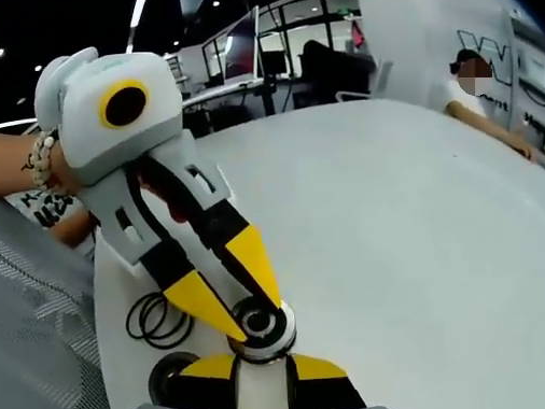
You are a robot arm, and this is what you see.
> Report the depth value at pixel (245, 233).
4.9 in
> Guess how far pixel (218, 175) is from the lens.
5.4 in
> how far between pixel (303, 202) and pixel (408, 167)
7.5 in
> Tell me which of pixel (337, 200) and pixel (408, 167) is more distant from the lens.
pixel (408, 167)
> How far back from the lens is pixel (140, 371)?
4.1 in
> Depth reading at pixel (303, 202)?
9.6 in
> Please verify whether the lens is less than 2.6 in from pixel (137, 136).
nope
